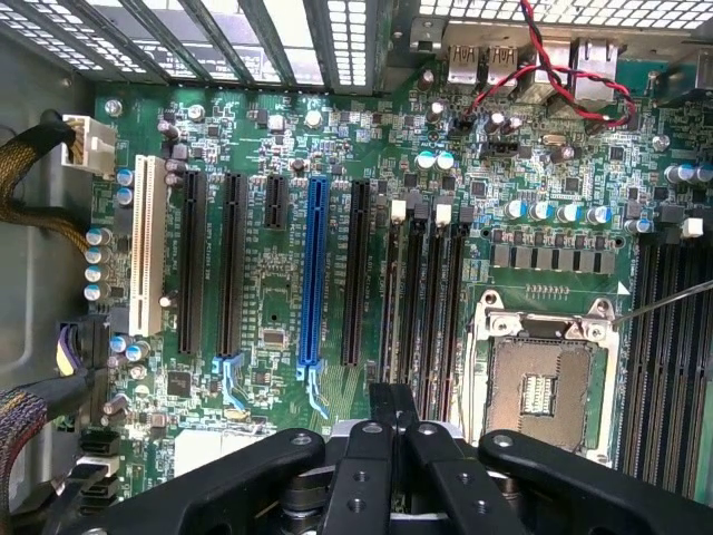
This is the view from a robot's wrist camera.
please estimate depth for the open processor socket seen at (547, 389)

Roughly 22.0cm.

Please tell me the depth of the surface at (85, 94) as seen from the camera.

Roughly 21.6cm.

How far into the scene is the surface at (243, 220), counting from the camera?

Roughly 21.7cm.

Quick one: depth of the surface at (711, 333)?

Roughly 21.7cm.

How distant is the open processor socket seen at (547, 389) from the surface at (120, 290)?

Roughly 22.1cm.

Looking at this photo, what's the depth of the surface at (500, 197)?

Roughly 21.7cm.

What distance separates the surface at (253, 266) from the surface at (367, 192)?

Roughly 6.8cm.

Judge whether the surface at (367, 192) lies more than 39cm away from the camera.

No.

